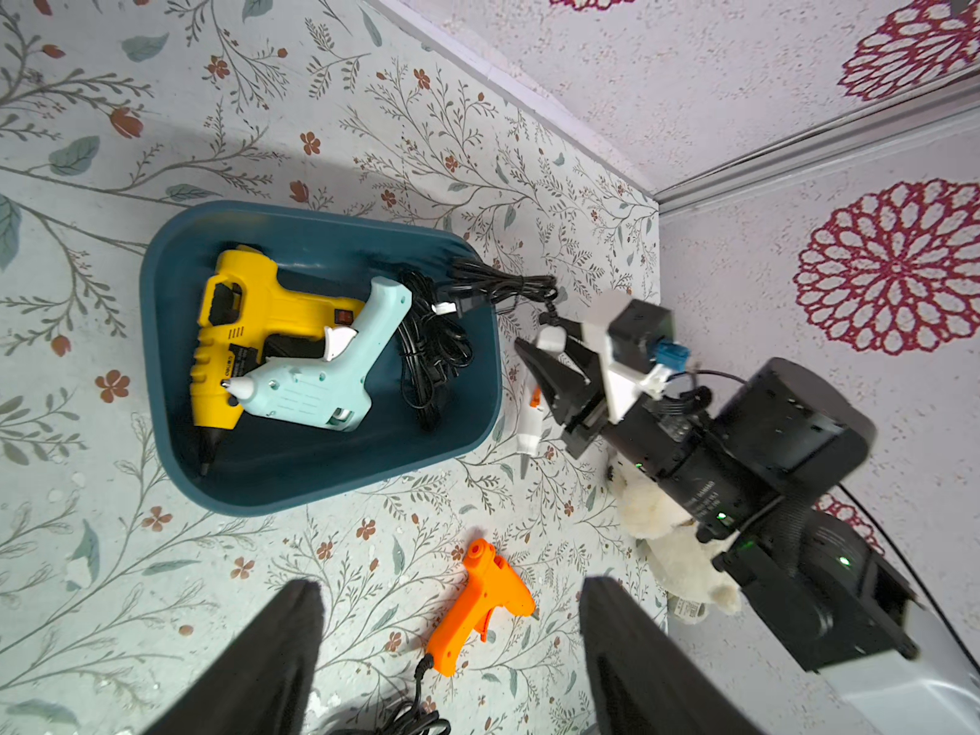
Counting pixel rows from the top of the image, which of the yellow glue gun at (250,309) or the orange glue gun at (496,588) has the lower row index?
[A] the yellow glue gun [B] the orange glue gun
A
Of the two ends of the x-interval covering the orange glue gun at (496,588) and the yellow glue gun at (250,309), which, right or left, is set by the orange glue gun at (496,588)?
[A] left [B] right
B
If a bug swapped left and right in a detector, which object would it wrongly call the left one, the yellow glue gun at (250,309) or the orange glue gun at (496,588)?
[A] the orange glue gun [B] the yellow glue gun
A
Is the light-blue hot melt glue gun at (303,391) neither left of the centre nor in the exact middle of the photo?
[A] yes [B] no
B
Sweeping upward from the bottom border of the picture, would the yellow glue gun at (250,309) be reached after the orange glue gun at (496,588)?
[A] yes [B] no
A
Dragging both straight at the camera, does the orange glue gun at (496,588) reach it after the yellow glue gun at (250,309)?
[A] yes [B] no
A
